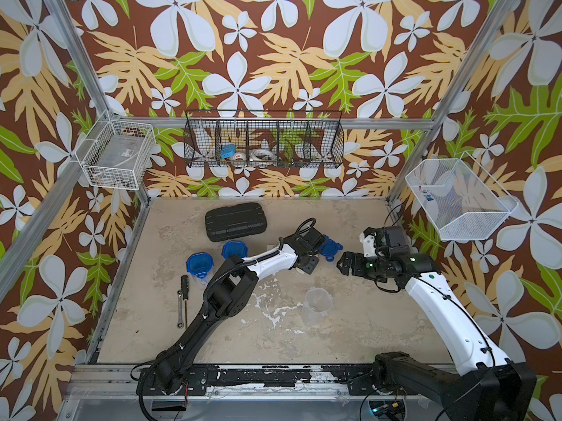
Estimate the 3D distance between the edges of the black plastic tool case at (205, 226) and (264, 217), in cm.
25.0
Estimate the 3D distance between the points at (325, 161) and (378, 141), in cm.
21.7
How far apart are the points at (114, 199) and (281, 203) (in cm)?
70.9
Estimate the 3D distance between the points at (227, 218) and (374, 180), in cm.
69.9
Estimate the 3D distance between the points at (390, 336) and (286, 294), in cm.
36.1
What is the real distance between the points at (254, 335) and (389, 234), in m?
0.525
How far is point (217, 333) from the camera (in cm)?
84.8
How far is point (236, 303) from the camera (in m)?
0.589
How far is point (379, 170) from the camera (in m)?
1.149
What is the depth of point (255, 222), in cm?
106.3
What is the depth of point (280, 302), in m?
0.915
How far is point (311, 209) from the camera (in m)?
1.205
